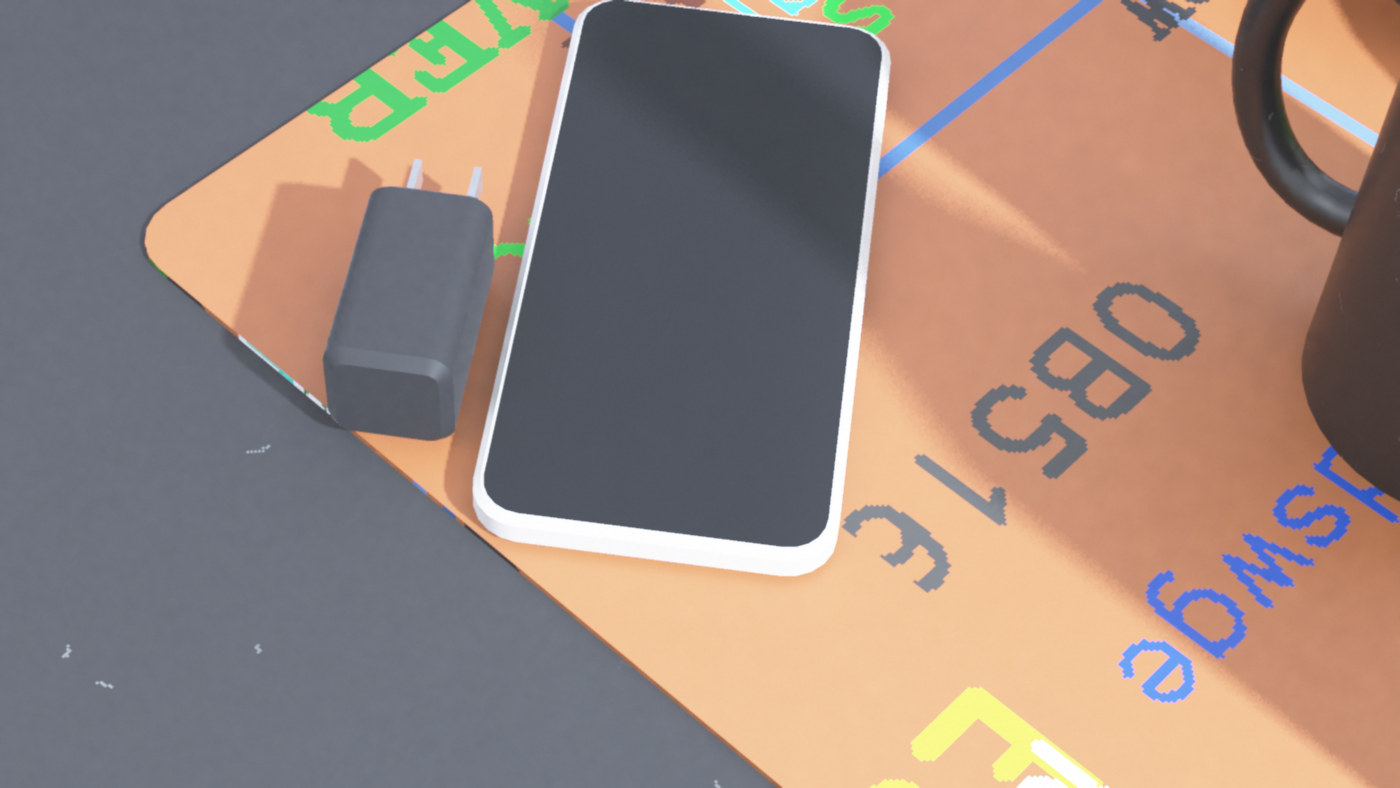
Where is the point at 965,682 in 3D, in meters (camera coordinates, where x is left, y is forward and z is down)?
(-0.050, 0.484, 0.054)

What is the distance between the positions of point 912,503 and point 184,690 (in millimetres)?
145

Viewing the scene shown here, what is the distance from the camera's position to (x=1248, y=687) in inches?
19.15

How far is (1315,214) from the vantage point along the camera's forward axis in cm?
52.7

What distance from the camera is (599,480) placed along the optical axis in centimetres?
49.9

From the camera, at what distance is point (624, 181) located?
54.8 cm

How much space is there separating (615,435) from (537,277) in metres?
0.04

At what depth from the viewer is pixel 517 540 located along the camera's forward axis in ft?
1.63

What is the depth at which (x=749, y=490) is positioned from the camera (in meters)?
0.50

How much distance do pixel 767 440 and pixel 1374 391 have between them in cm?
11.9

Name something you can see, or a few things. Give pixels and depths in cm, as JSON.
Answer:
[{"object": "charger", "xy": [410, 311], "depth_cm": 50.1}]

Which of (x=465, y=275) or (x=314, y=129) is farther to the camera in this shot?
(x=314, y=129)

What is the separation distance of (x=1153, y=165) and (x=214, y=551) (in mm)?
222

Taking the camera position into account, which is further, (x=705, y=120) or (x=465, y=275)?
(x=705, y=120)

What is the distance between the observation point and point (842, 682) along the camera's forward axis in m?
0.48

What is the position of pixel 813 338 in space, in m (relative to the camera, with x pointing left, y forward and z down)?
(-0.023, 0.524, -0.011)

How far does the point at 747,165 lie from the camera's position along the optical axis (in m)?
0.55
